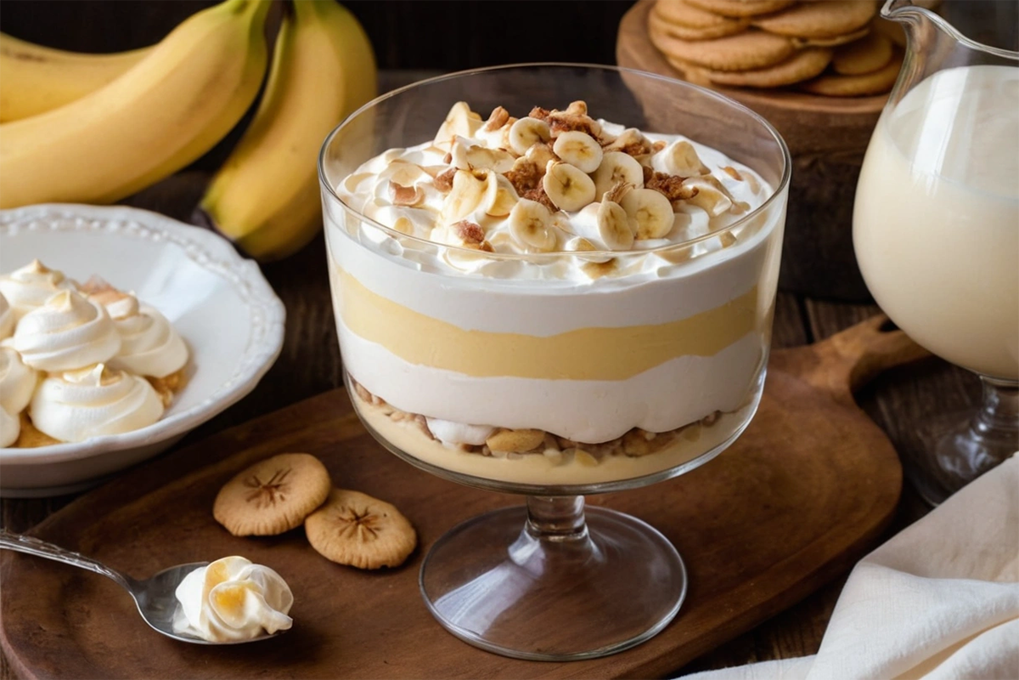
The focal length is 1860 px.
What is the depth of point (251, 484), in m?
0.81
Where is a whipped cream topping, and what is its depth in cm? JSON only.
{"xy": [550, 197], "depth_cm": 66.2}
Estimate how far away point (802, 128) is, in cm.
92.1
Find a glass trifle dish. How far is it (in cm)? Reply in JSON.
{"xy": [552, 325], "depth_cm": 63.7}
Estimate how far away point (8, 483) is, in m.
0.81
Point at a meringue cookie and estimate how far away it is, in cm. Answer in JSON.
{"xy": [93, 404], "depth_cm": 81.1}
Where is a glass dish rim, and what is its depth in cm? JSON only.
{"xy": [562, 253], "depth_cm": 62.1}
